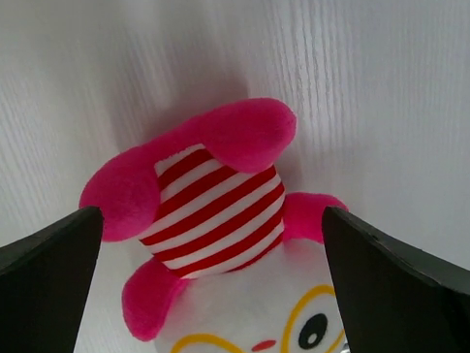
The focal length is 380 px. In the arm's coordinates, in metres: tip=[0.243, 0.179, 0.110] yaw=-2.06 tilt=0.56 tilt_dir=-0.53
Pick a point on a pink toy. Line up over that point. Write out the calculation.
Pink toy: pixel (233, 298)
Spot straight below the gripper: (210, 175)
Gap right in the picture ~ 0.011 m
Gap up in the picture ~ -0.064 m
Picture right, in the arm's axes = (cos(yaw), sin(yaw)) = (cos(-2.06), sin(-2.06)) = (-0.470, -0.883)
Picture up, in the arm's axes = (-sin(yaw), cos(yaw)) = (0.883, -0.470)
Move = gap right * picture right + gap up * picture up = 0.011 * (-0.470, -0.883) + (-0.064) * (0.883, -0.470) = (-0.062, 0.020) m
New position = tip + move = (0.243, 0.179) + (-0.062, 0.020) = (0.181, 0.199) m
Length of the move = sqrt((-0.062)**2 + 0.020**2) = 0.065 m
Lined up before moving (within 0.02 m)? 0.065 >= 0.02, so no
